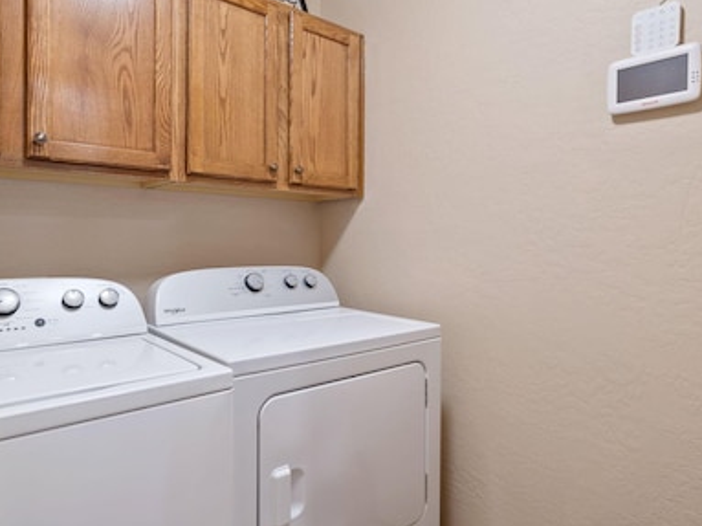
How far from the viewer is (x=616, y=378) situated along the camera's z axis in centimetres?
135

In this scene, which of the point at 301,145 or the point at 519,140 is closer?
the point at 519,140

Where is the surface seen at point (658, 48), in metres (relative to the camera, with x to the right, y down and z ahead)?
(0.82, -0.57, 1.20)

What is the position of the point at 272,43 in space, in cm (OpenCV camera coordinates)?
(-30, -85, 174)

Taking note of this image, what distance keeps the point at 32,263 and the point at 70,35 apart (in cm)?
77

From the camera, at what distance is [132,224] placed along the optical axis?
1813 millimetres

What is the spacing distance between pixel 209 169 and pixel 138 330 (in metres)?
0.59

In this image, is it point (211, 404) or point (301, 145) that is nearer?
point (211, 404)

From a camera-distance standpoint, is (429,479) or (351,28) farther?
(351,28)

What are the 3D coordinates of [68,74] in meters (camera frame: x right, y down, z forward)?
(-0.81, -0.55, 1.31)

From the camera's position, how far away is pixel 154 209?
187 centimetres

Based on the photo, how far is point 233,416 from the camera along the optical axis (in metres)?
1.09

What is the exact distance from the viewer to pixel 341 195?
2104 millimetres

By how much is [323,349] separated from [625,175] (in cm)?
98

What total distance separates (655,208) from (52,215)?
6.32ft

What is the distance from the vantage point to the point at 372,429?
139cm

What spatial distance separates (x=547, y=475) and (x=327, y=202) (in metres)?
1.49

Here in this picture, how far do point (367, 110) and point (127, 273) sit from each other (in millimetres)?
1223

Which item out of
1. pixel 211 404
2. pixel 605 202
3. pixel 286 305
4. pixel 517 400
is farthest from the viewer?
pixel 286 305

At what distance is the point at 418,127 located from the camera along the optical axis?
1852 mm

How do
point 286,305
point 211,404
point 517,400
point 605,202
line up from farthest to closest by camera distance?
point 286,305, point 517,400, point 605,202, point 211,404

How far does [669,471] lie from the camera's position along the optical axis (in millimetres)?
1256

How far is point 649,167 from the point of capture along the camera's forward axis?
1253mm
